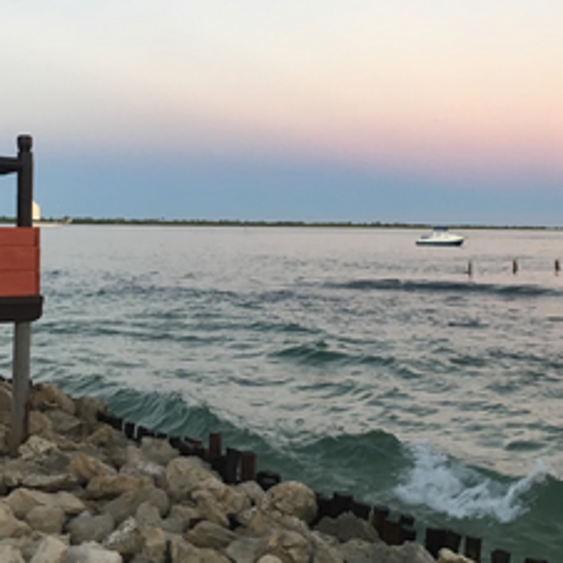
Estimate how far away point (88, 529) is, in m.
6.877
